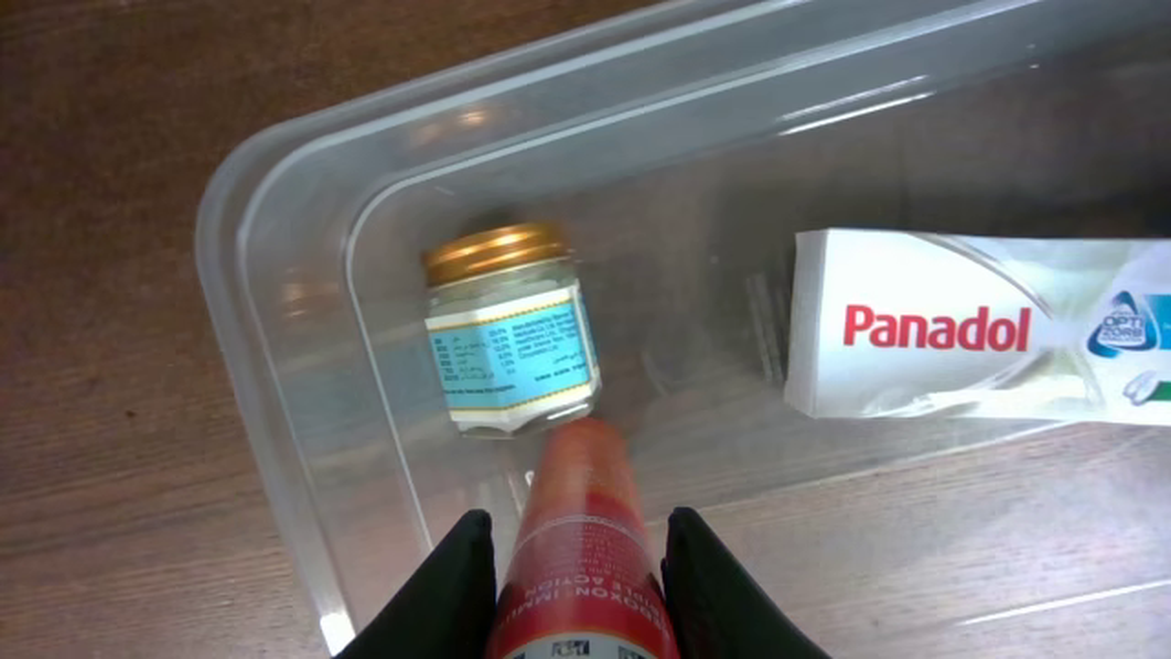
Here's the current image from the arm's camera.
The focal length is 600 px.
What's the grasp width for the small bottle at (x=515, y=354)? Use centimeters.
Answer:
4.0 centimeters
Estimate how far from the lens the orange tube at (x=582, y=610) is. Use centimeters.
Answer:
7.1 centimeters
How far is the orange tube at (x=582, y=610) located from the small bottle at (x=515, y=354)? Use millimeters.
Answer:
82 millimeters
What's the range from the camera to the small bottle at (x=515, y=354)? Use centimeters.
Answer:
14.7 centimeters
